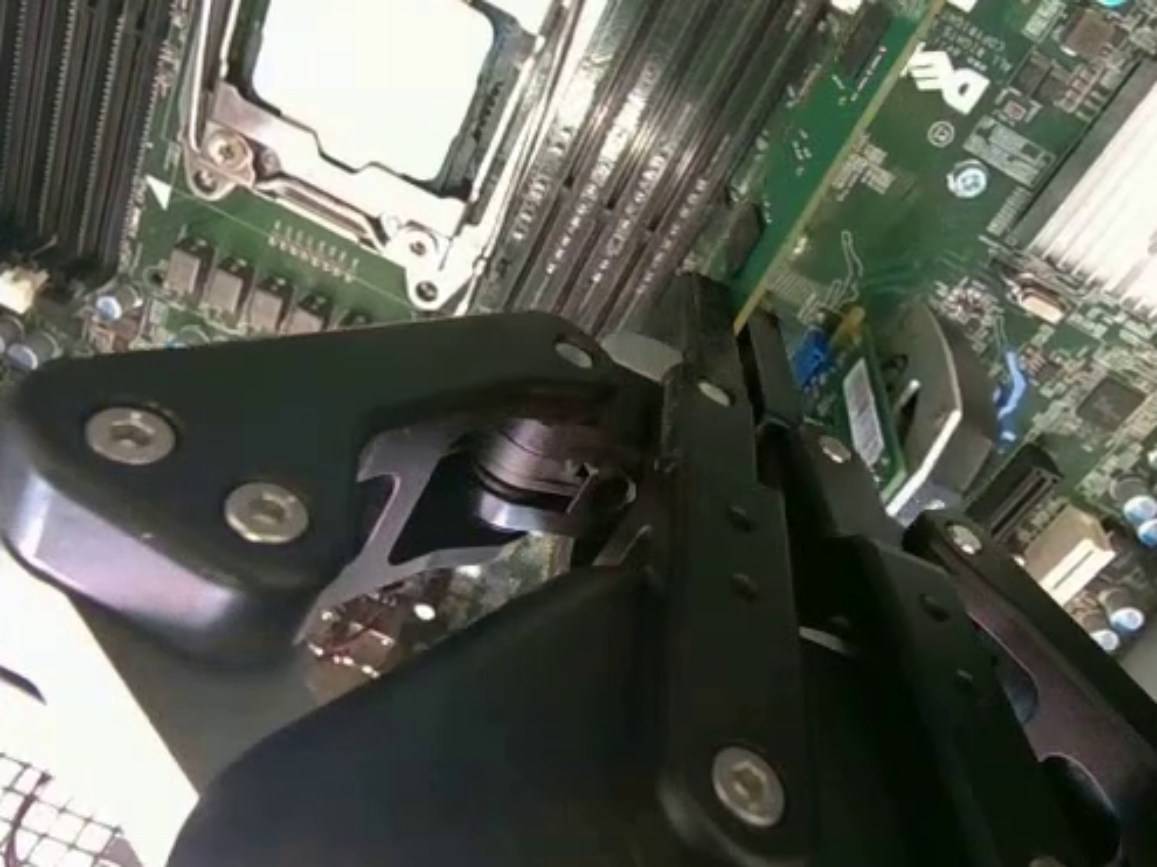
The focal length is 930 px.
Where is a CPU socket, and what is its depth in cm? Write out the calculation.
Location: (365, 50)
Edge pixels: (193, 22), (554, 99)
Apparent span = sqrt((554 - 193)^2 + (99 - 22)^2) = 369 px
Real span ≈ 7.7 cm
Depth = focal length * real span / apparent span = 930 * 7.7 / 369 = 19.4 cm
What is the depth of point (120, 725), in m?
0.07
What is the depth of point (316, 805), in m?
0.06
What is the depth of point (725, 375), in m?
0.14
